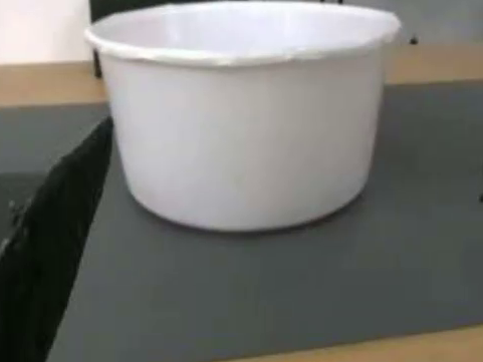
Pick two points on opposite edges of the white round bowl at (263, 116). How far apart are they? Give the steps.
Real size ≈ 18.1 cm
Edge pixels: (113, 116), (378, 116)
Size in the image = 378 − 113 = 265 px
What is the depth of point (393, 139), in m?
0.462
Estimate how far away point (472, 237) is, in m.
0.314
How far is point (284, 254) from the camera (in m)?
0.304
